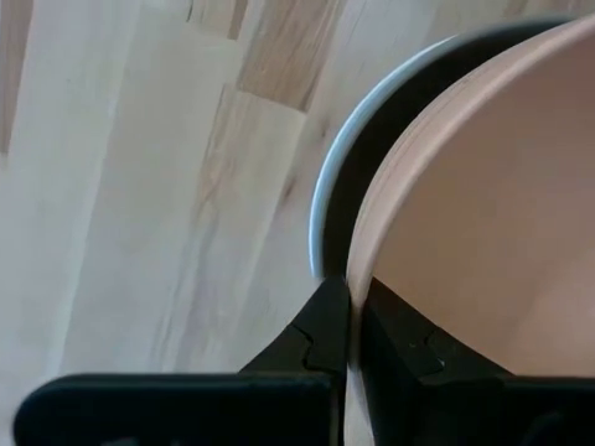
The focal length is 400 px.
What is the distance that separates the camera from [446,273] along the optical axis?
0.118m

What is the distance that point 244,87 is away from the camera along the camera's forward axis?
0.206 metres

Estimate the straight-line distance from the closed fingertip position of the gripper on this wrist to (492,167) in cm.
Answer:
5.2

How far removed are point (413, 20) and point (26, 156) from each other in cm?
20.8

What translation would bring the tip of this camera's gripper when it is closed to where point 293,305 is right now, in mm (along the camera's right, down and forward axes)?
(-19, 29, 132)

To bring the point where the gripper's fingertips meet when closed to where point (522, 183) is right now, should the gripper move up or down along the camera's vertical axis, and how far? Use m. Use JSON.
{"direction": "up", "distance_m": 0.032}

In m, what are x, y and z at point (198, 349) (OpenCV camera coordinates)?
(-0.059, 0.077, 0.245)

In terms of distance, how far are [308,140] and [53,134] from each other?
0.127 m

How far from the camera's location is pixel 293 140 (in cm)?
21.5

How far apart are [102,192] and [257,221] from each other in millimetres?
82

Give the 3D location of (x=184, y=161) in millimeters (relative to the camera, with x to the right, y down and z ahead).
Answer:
(-59, -32, 214)

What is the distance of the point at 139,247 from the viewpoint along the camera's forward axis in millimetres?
225

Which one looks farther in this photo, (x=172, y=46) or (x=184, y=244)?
(x=184, y=244)

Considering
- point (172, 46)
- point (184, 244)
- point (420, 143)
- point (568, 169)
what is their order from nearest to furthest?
point (420, 143) → point (568, 169) → point (172, 46) → point (184, 244)

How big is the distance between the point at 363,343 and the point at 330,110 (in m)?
0.150

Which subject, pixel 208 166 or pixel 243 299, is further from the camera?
pixel 243 299

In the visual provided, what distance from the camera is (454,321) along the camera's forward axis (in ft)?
0.404

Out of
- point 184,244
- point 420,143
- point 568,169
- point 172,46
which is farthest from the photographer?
point 184,244

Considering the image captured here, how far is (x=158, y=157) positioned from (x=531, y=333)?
0.187m

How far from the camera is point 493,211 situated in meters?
0.116

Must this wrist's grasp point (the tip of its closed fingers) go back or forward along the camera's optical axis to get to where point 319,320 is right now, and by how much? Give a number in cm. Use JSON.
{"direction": "back", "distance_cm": 3.1}

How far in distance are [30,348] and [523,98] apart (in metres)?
0.273

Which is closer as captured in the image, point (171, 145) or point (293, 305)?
point (171, 145)

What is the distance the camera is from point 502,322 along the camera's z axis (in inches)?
5.12

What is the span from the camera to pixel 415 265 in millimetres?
112

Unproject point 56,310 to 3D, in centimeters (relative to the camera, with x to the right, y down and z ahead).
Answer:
(-13.5, 4.9, 23.2)

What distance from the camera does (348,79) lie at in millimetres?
208
